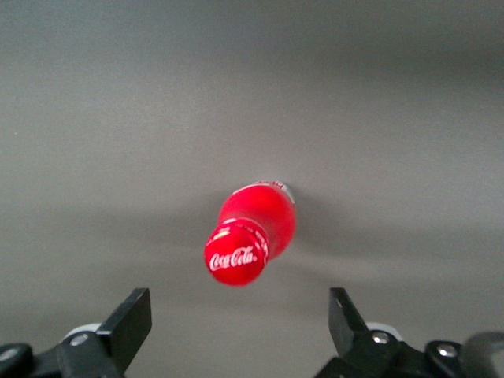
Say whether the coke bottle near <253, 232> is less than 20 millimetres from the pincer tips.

No

